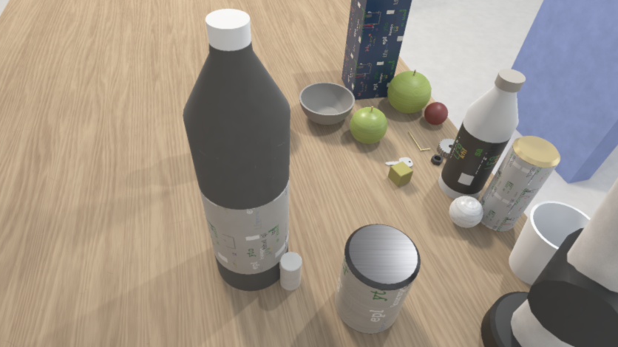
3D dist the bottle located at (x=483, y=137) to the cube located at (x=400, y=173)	12.6 cm
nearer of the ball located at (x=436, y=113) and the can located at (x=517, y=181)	the can
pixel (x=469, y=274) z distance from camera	49.6 cm
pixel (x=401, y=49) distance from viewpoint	254.8 cm
